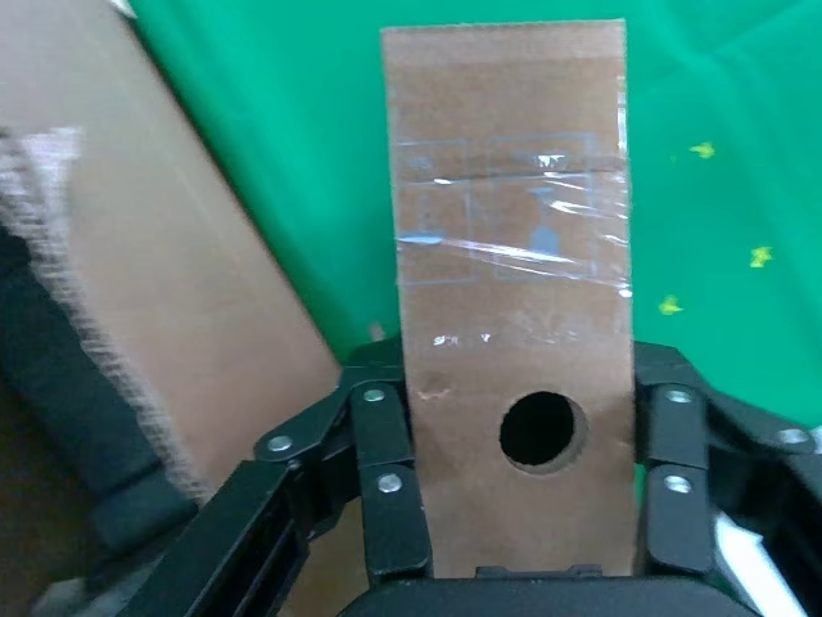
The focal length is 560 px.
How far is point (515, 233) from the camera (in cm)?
12.2
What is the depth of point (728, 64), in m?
0.352
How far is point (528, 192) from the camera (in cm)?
12.1
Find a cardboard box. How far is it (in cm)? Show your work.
Location: (507, 144)
Edges: (401, 303), (630, 296)
Size in the image = √((630 − 401)² + (303 − 296)²) = 229 px
True size ≈ 5.1 cm
Distance from the camera = focal length × true size ÷ size in the image = 560 × 5.1 ÷ 229 = 12.5 cm
